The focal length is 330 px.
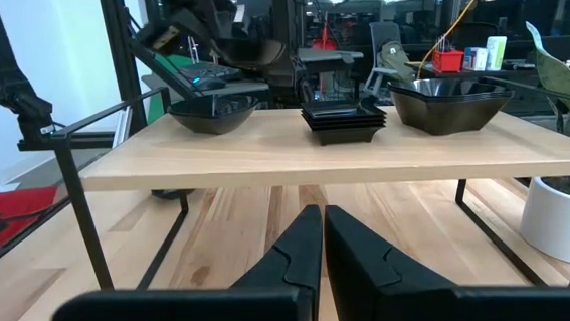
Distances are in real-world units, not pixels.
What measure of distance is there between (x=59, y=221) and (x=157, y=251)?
191mm

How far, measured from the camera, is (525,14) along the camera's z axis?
325.5cm

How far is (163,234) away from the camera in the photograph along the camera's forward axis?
1.437ft

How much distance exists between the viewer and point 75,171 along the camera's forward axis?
8.74 inches

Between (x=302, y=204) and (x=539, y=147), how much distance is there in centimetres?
30.5

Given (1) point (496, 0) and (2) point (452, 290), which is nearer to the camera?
(2) point (452, 290)

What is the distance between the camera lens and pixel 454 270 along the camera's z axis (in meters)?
0.342

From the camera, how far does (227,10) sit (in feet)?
1.387

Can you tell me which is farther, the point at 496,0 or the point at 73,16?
the point at 496,0

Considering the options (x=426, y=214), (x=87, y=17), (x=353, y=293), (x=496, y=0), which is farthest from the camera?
(x=496, y=0)

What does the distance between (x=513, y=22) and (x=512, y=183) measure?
12.156 ft

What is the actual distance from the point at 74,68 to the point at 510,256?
10.620 ft

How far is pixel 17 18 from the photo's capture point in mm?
2274

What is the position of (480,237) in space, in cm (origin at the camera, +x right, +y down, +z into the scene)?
(23.8, 9.5, 39.1)

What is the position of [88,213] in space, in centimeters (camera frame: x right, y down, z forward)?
(-14.2, 3.9, 23.6)

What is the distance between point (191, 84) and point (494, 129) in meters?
0.671

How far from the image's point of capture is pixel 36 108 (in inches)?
29.99

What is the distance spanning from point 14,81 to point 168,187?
2.446 ft

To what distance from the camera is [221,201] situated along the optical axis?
51.4 centimetres

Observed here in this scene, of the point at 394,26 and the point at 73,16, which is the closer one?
the point at 73,16

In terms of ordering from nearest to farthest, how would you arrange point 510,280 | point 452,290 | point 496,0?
point 452,290, point 510,280, point 496,0

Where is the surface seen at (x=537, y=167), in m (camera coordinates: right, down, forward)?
(0.185, 0.005, 0.233)

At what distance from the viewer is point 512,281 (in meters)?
0.323
